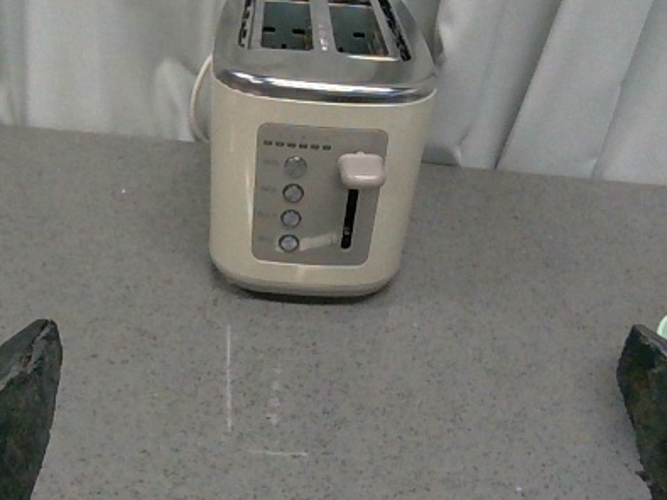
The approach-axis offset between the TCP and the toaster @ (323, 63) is 0.346 m.
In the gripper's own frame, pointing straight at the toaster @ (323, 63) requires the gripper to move down.
